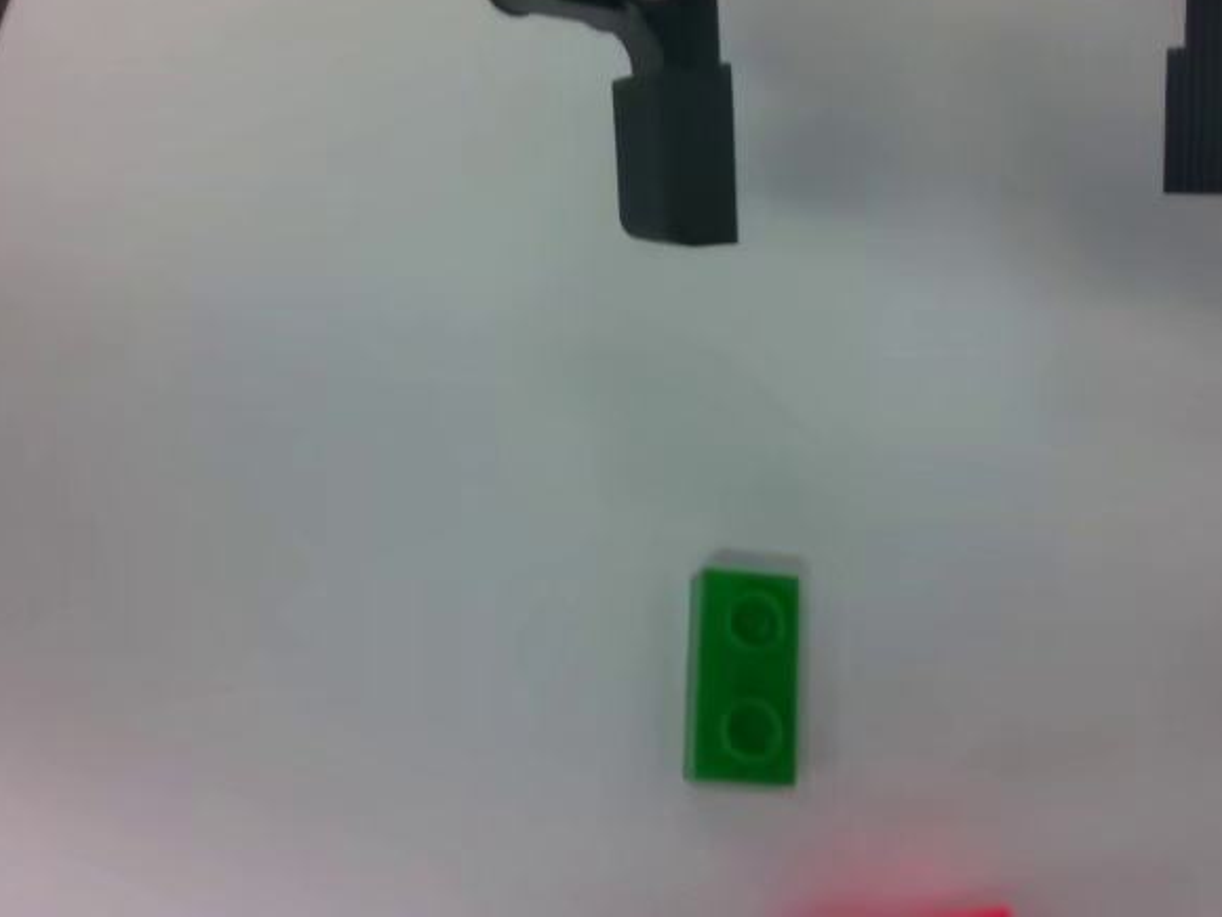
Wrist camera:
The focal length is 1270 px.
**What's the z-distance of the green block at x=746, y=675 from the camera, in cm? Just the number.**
19.2

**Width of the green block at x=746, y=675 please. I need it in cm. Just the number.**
1.7

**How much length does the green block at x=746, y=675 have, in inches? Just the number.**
1.4

